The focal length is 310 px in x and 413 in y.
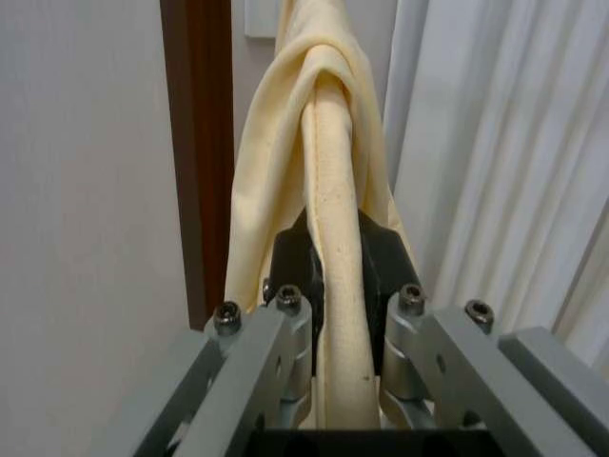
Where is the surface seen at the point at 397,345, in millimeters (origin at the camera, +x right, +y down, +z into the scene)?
(27, 25, 88)

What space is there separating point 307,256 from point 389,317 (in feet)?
0.102

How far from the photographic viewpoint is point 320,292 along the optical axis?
0.097 meters

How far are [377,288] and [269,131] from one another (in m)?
0.079

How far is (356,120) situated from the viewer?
0.133m

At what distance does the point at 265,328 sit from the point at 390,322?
0.120 ft

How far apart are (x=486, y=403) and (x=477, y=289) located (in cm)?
51.4

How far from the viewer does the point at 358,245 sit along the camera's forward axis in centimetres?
10.8

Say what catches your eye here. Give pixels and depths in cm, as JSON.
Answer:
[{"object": "cream-coloured fabric garment", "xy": [285, 125], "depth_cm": 13.4}]

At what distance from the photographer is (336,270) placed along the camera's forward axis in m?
0.103

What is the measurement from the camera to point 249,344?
0.072m

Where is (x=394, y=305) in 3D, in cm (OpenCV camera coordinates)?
(2.7, 1.7, 9.0)

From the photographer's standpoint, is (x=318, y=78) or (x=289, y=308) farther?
(x=318, y=78)

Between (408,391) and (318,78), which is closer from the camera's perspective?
(408,391)

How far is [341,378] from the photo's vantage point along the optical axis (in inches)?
3.77

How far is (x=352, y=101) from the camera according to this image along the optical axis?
0.131m

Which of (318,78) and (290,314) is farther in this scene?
(318,78)

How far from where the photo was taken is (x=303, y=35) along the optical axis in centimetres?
13.5
